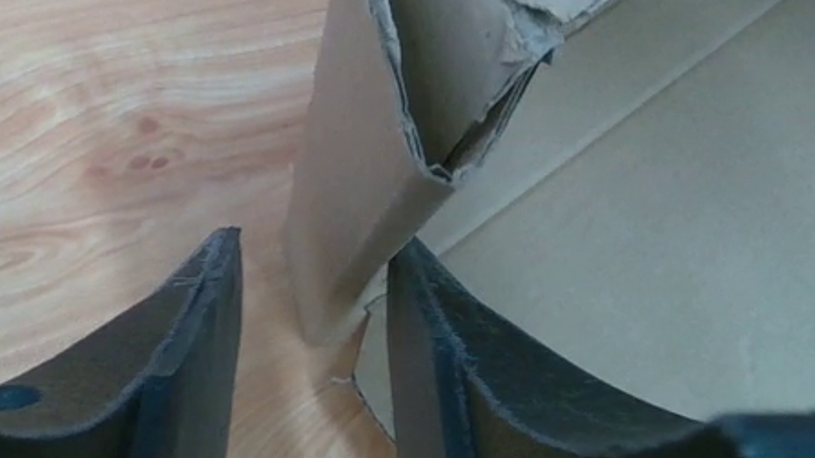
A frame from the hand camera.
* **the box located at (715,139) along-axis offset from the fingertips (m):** 0.065
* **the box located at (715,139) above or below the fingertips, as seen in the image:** above
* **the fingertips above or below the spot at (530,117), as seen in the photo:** below
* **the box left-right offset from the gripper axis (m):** right by 0.115
